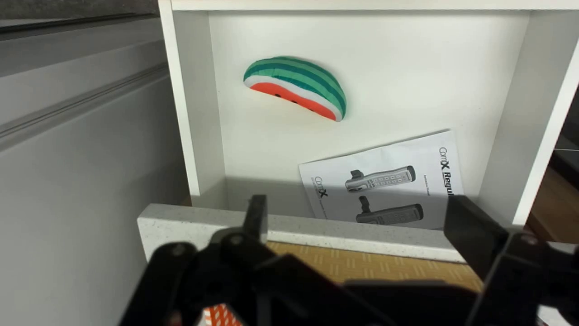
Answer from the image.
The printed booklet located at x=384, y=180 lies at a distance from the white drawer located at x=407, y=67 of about 16 cm.
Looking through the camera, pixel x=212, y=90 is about 45 cm away.
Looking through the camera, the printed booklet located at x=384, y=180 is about 47 cm away.
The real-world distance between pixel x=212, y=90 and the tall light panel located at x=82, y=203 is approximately 21 cm.
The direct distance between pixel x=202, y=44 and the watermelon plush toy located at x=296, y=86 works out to 13 cm.
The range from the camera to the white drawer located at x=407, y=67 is 40 cm.
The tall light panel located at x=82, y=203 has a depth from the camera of 40 cm.
